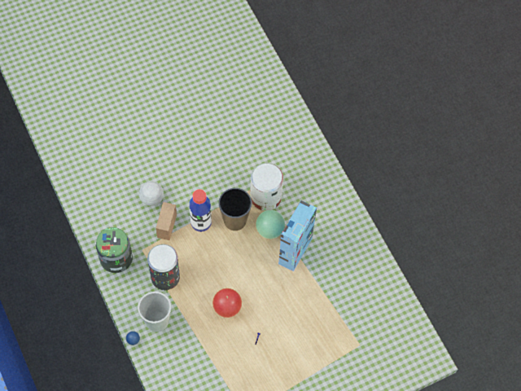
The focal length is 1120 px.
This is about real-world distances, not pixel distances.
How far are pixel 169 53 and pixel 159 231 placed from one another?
50.7 cm

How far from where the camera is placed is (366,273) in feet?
8.45

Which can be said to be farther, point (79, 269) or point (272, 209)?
point (79, 269)

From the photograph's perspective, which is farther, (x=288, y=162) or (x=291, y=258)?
(x=288, y=162)

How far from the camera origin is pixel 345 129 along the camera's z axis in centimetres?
365.6

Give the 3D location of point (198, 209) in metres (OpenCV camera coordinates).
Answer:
(-0.139, 0.032, 2.511)

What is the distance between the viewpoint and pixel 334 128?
365.7cm

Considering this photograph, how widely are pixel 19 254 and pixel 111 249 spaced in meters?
1.05

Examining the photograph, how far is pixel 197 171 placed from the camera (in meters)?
2.68

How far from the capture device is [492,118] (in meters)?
3.69

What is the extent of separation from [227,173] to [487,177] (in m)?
1.22

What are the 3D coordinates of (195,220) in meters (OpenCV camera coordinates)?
(-0.147, 0.056, 2.557)

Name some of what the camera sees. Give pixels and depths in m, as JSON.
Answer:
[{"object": "jar", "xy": [114, 250], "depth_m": 2.478}]

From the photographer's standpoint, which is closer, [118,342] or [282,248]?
[282,248]

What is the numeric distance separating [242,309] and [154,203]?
1.062ft

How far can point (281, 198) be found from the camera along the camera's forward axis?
2632 mm

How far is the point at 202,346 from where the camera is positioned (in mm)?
2493

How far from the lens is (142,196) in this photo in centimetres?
259.9
